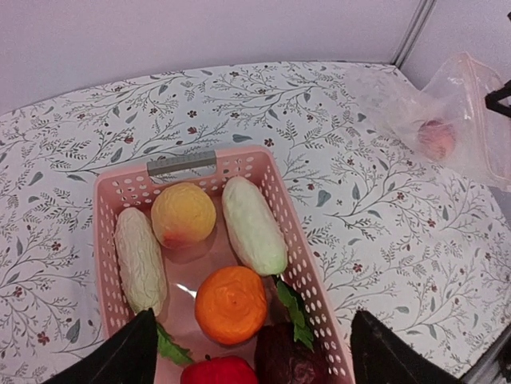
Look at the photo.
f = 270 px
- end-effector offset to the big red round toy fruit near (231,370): Left by 0.8 inches, down by 5.9 inches and forward by 2.2 inches.
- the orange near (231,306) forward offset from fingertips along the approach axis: 4.4 inches.
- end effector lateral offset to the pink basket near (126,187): Left by 5.9 inches.
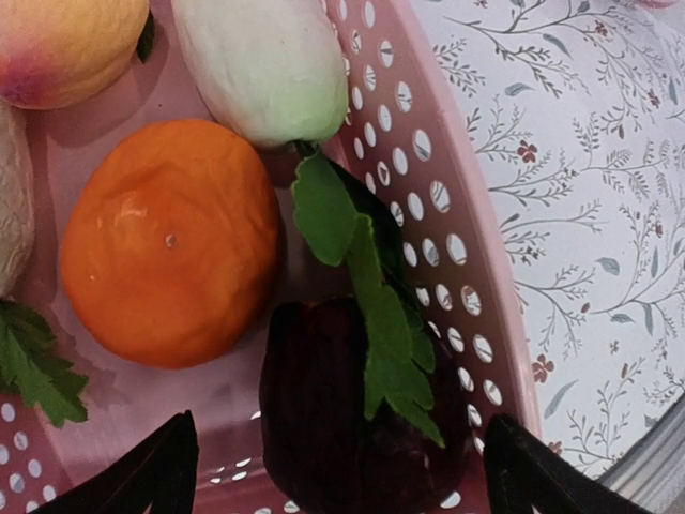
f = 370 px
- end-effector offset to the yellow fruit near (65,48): Left by 3.8 inches, up by 4.4 inches and forward by 1.9 inches.
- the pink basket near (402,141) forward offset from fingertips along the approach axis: 1.7 inches.
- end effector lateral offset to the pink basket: Right by 0.7 inches.
